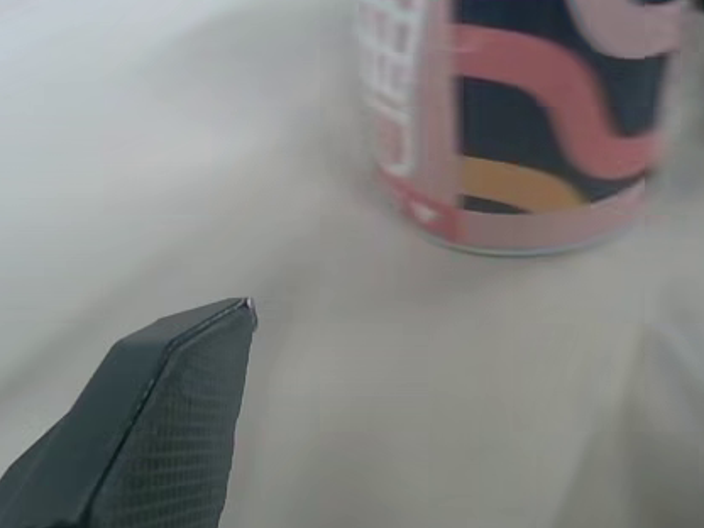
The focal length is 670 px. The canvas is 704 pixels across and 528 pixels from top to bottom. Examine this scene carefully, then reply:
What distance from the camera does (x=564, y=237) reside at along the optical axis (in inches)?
5.06

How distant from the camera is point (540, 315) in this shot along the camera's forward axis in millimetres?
121

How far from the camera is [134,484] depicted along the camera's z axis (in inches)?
2.55

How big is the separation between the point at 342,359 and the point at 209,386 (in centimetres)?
3.9

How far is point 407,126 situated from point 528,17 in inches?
1.22

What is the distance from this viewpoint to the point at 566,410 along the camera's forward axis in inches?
4.21

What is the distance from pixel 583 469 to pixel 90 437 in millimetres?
71

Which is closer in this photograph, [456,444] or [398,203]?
[456,444]

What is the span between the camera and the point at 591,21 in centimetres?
10.1

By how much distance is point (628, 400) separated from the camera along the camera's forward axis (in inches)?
4.18

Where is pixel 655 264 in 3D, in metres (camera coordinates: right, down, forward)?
(0.060, 0.000, 0.125)

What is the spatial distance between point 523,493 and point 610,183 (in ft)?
0.196

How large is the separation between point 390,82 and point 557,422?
0.066 m

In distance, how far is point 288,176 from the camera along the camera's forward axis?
0.553 ft

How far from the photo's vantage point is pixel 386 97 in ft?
0.409

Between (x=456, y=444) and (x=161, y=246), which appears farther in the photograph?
(x=161, y=246)

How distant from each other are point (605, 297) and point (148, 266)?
95 mm

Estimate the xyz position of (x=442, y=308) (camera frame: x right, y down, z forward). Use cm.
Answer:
(1.7, 0.9, 12.6)

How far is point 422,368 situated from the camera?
117mm

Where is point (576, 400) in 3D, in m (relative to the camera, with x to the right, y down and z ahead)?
(0.038, 0.023, 0.108)
